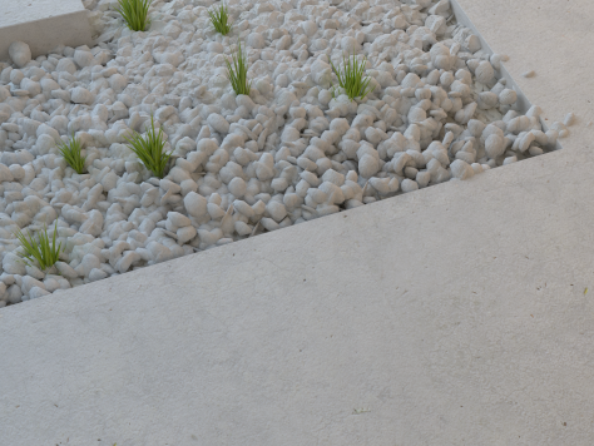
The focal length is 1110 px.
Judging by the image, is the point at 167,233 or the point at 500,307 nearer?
the point at 500,307

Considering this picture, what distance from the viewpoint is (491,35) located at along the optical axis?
2583 millimetres

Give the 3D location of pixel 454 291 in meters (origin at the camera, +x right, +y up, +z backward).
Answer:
(0.30, -0.13, -2.08)

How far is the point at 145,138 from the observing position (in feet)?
7.76

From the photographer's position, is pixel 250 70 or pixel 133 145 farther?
pixel 250 70

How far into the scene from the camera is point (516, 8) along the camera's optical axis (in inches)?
104

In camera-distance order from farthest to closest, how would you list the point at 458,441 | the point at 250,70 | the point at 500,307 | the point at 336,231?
1. the point at 250,70
2. the point at 336,231
3. the point at 500,307
4. the point at 458,441

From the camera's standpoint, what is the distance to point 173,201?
7.41 feet

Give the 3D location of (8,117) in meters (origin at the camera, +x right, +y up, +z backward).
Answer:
(-0.60, 0.22, -2.44)

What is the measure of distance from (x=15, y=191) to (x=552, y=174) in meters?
1.08

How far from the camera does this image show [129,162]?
7.59ft

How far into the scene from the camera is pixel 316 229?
2.19 metres

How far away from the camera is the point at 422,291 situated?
2.08 m

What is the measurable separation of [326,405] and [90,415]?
400mm

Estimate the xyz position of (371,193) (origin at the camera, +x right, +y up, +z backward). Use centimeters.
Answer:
(16, 6, -231)

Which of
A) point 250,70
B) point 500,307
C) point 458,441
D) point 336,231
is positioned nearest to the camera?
point 458,441

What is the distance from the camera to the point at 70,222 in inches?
89.9

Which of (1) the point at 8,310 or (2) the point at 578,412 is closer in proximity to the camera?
(2) the point at 578,412

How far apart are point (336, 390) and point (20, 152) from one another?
2.82 feet

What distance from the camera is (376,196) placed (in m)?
2.32

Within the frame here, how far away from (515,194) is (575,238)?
16 centimetres

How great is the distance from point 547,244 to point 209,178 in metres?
0.70

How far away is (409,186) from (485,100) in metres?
0.33
